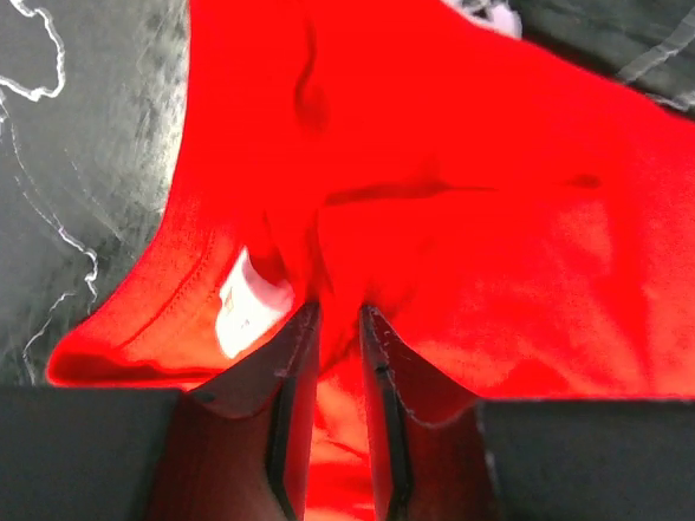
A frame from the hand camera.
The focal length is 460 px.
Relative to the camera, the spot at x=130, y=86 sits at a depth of 4.3 inches.
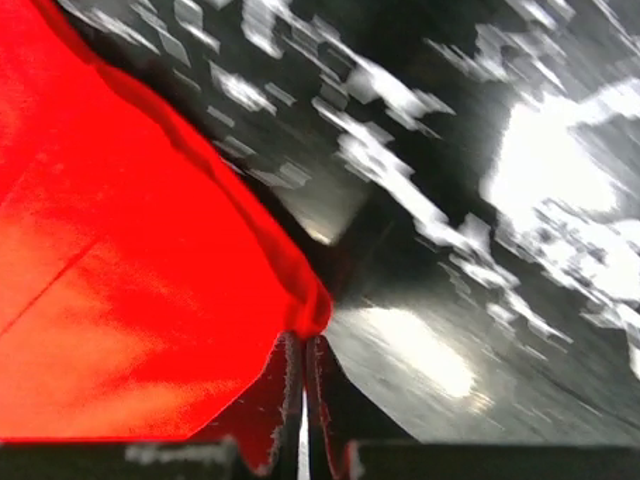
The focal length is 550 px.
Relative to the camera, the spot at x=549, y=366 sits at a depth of 6.1 inches.
